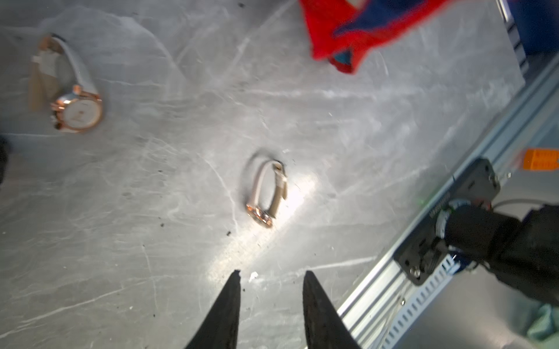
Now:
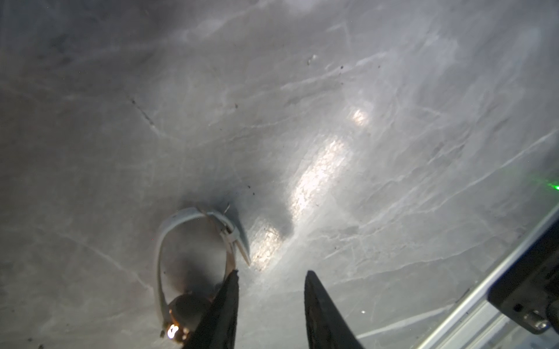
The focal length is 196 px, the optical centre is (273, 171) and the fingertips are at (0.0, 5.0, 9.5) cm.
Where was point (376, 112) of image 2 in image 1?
[350, 141]
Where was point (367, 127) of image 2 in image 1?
[345, 147]
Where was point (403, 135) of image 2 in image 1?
[358, 154]
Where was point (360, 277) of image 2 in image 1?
[333, 224]
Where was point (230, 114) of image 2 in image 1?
[294, 127]
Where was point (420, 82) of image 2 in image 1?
[367, 134]
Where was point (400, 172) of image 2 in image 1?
[356, 171]
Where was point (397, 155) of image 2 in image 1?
[355, 163]
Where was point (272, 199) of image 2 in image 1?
[301, 169]
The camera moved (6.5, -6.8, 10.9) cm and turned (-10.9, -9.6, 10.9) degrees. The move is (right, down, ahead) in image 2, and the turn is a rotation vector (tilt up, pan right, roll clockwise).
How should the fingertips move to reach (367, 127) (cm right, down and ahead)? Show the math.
Same point in image 1: (345, 147)
Lens distortion: small
Without the rotation = (345, 147) rotated by (10.9, 9.6, -10.9) degrees = (379, 86)
Parallax in y = 86 - 127 = -41 px
Pixels from centre = 86 - 171 = -85 px
Depth = (focal length * move down - pixels from centre * move ahead) / parallax = (196 * (-6.8) - (-85) * 10.9) / (-41) = (-1332.8 - (-926.5)) / (-41) = -406.3 / (-41) = 9.9 cm
Right of the camera = (x - centre x) * depth / focal length = (367 - 273) * 9.9 / 196 = 4.7 cm
Down from the camera = (y - centre y) * depth / focal length = (127 - 171) * 9.9 / 196 = -2.2 cm
Offset = (right, down, depth) - fingertips = (4.7, -2.2, 9.9) - (0.0, 5.0, 9.5) = (4.7, -7.2, 0.4) cm
Would the fingertips close on that exact spot? no
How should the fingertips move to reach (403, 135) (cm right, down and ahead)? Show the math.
Same point in image 1: (358, 154)
Lens distortion: small
Without the rotation = (358, 154) rotated by (10.9, 9.6, -10.9) degrees = (396, 90)
Parallax in y = 90 - 135 = -45 px
Pixels from centre = 90 - 171 = -81 px
Depth = (focal length * move down - pixels from centre * move ahead) / parallax = (196 * (-6.8) - (-81) * 10.9) / (-45) = (-1332.8 - (-882.9)) / (-45) = -449.9 / (-45) = 10.0 cm
Right of the camera = (x - centre x) * depth / focal length = (403 - 273) * 10.0 / 196 = 6.6 cm
Down from the camera = (y - centre y) * depth / focal length = (135 - 171) * 10.0 / 196 = -1.8 cm
Offset = (right, down, depth) - fingertips = (6.6, -1.8, 10.0) - (0.0, 5.0, 9.5) = (6.6, -6.8, 0.5) cm
Would the fingertips close on that exact spot? no
